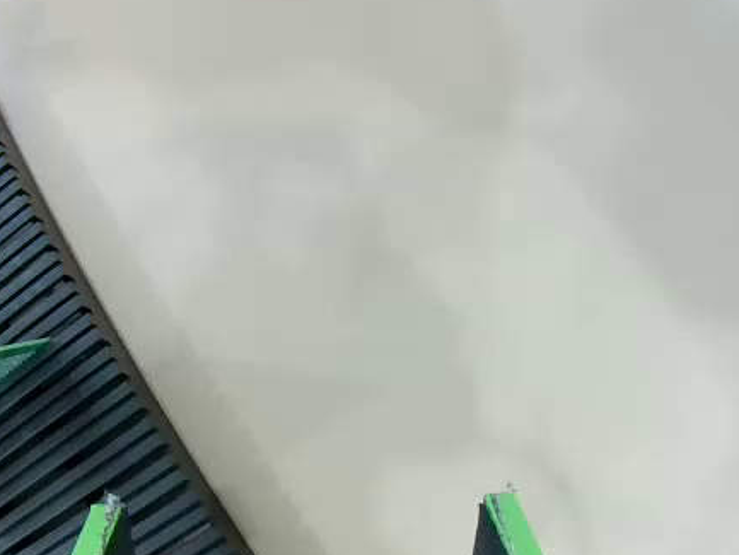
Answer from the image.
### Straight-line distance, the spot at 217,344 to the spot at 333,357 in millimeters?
About 47 mm

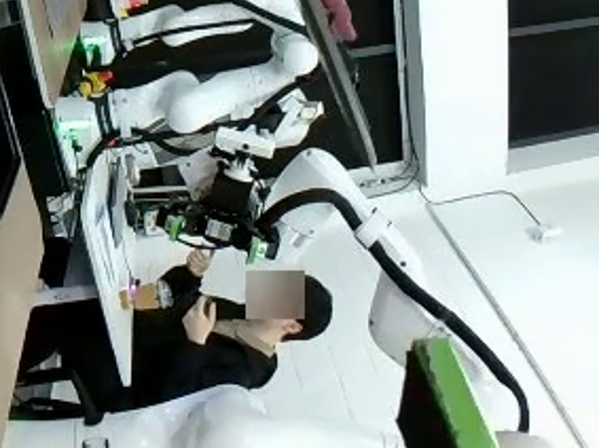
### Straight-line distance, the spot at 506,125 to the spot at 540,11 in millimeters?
About 855 mm

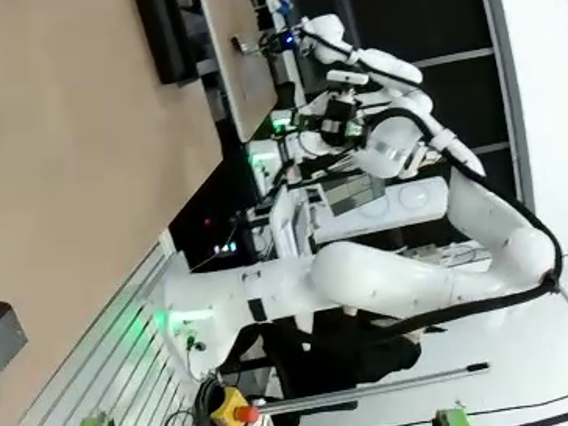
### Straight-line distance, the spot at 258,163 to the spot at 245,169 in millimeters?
About 74 mm

